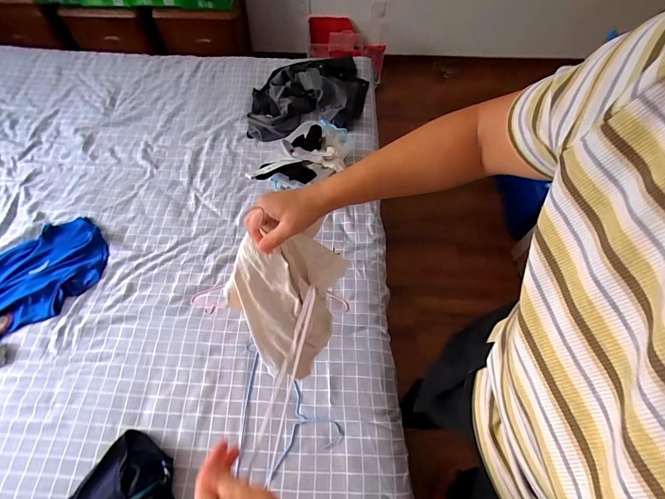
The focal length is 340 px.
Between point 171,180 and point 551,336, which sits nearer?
point 551,336

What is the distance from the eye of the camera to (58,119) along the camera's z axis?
1.31m

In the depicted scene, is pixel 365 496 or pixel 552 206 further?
pixel 365 496

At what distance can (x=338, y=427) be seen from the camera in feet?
2.57

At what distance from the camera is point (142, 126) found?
1.29 metres

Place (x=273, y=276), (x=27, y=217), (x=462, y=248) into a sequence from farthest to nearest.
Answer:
(x=462, y=248)
(x=27, y=217)
(x=273, y=276)

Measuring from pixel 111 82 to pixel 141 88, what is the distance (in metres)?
0.18

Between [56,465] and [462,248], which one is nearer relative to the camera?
[56,465]

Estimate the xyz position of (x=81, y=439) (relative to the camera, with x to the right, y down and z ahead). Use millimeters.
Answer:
(-579, 439, 746)

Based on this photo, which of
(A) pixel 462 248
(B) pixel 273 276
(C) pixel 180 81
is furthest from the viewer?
(A) pixel 462 248

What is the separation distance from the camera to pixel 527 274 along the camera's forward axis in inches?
10.29

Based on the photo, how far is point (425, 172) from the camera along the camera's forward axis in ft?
1.38

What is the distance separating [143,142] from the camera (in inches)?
49.43

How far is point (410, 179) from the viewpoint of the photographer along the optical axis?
1.403 feet

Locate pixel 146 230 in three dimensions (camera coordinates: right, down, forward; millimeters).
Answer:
(-602, -62, 1057)

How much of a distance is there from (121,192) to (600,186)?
4.224 feet

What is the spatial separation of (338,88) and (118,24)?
1.45 m

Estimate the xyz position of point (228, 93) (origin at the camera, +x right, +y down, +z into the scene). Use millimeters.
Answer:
(-440, -652, 1397)

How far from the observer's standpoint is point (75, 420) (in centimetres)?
76.5

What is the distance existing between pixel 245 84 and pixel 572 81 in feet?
4.63

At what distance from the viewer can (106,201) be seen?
110.7cm

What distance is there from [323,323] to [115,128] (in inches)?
48.73

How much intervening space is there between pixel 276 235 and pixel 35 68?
178.2 cm
